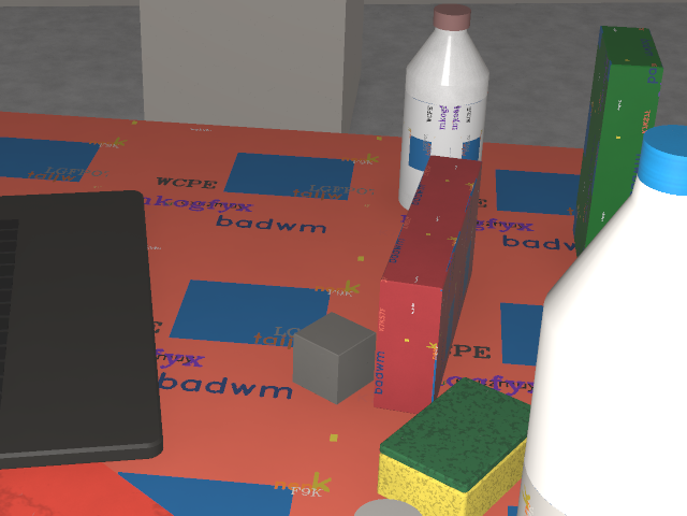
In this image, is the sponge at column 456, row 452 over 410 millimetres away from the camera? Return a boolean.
True
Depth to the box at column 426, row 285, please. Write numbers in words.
Eight hundred twenty-two millimetres
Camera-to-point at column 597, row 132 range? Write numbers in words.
Nine hundred ninety-one millimetres
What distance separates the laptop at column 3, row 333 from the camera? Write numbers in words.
Nine hundred twelve millimetres
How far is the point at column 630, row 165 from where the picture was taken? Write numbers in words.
Nine hundred eighty-one millimetres
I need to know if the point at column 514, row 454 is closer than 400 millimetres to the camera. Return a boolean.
False
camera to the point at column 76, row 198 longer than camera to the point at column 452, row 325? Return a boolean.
True
